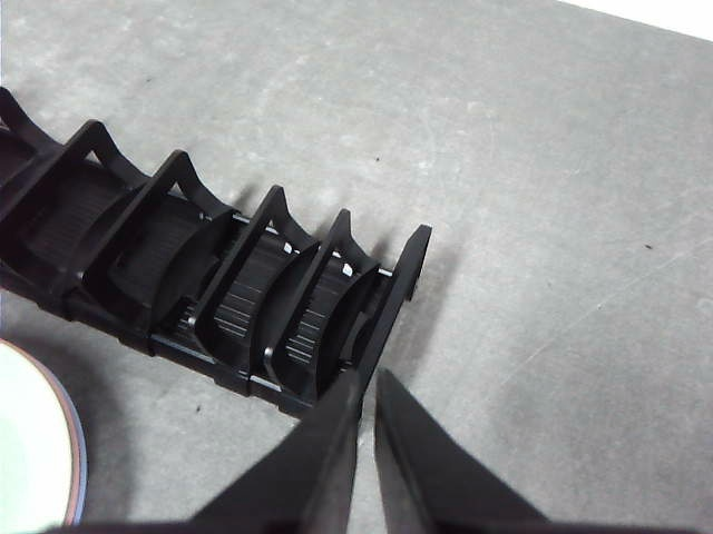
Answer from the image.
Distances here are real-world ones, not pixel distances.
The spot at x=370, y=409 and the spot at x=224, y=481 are 10 centimeters apart.
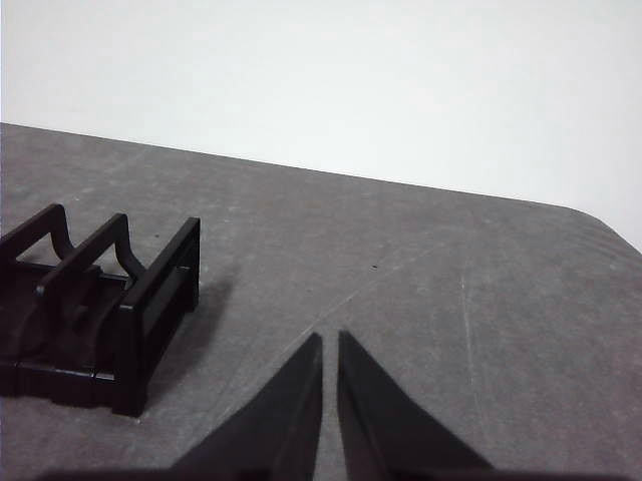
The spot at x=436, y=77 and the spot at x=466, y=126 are 9 centimeters apart.
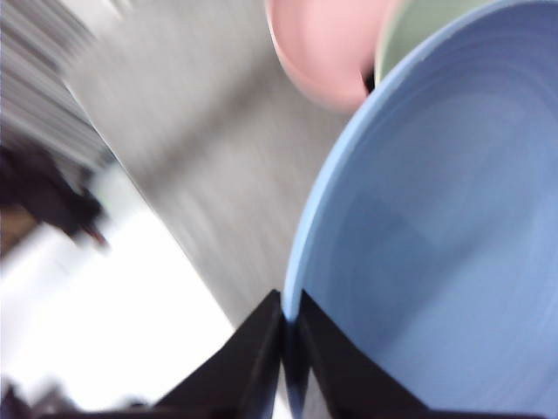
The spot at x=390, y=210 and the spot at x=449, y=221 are 3 centimeters apart.
